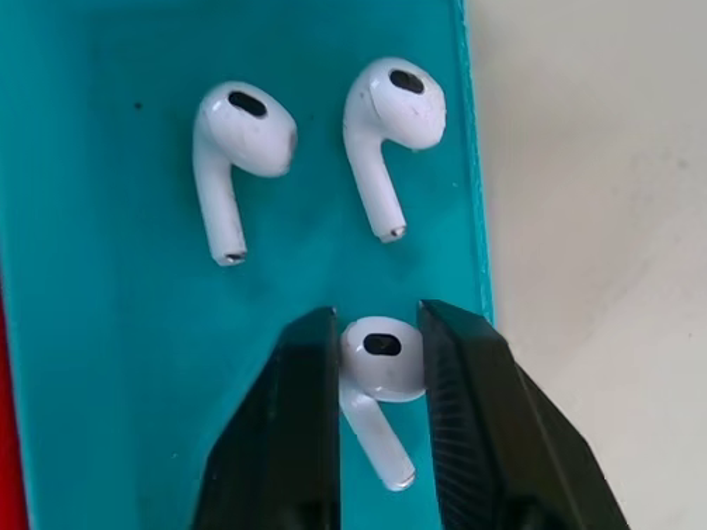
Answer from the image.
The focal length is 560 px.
Q: Now find how far the surface at <336, 284> is from the surface at <508, 353>.
A) 0.053 metres
B) 0.027 metres
C) 0.007 metres
D) 0.014 metres
A: A) 0.053 metres
Q: Could you check if the surface at <508, 353> is closer to the camera than 0.2 metres?
A) No
B) Yes
A: B) Yes
Q: What depth does the camera see the surface at <336, 284> at?
A) 0.923 metres
B) 0.121 metres
C) 0.238 metres
D) 0.469 metres
A: B) 0.121 metres
Q: which is deeper the surface at <3, 106> or the surface at <647, 328>
A) the surface at <647, 328>
B) the surface at <3, 106>
A: A) the surface at <647, 328>
